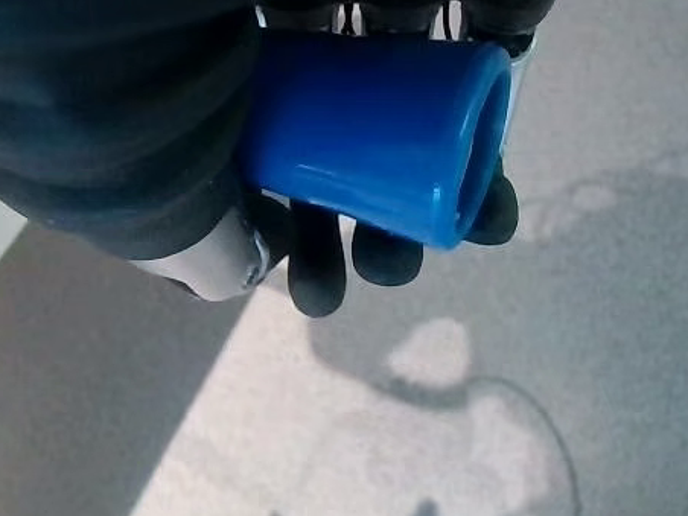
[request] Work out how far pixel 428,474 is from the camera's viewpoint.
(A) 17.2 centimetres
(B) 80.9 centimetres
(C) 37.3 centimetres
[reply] (C)
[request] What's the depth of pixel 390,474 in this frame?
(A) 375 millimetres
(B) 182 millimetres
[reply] (A)
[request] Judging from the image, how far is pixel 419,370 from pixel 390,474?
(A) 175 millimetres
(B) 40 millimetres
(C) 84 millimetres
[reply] (C)
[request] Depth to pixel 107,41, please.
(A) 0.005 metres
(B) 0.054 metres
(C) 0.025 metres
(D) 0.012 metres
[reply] (B)
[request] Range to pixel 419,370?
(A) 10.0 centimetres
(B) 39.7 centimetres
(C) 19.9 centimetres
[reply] (B)
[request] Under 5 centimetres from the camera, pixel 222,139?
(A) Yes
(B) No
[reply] (B)
